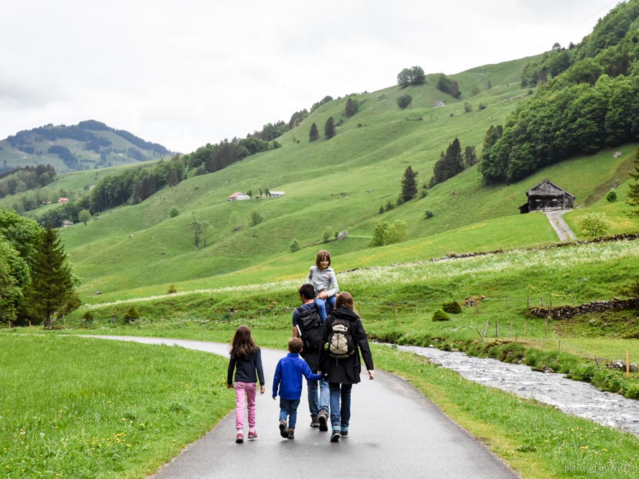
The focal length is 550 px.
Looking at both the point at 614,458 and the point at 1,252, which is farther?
the point at 1,252

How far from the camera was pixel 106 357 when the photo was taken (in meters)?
24.1

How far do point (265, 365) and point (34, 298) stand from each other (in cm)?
4483

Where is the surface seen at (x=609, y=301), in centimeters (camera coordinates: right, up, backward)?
(2020, -435, -3805)

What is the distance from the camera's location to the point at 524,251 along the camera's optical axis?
6321 cm

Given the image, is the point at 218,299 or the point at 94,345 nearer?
the point at 94,345

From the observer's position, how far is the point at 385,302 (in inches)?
2039

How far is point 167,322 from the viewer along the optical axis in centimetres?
5637

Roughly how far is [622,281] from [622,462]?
128 feet

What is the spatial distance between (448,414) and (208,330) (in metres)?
37.1

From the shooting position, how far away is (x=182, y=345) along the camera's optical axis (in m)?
35.2

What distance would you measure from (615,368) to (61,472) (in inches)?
889

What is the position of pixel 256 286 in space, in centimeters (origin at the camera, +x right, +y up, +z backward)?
(-767, -583, -6758)

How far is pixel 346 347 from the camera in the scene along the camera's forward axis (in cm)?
1134

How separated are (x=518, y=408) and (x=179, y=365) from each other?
1270cm

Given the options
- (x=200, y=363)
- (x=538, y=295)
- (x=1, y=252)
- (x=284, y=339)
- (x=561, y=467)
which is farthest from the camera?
(x=1, y=252)

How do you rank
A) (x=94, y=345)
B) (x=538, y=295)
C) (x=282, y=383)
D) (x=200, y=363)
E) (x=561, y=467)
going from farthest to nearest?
(x=538, y=295), (x=94, y=345), (x=200, y=363), (x=282, y=383), (x=561, y=467)

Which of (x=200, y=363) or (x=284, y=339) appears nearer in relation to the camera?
(x=200, y=363)

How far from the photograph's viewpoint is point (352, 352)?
11.4m

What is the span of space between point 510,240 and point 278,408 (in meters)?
69.9

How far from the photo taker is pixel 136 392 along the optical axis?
51.9 ft

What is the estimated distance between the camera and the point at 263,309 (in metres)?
55.8

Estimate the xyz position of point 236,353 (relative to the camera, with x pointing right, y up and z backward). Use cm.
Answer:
(-176, -243, -1171)
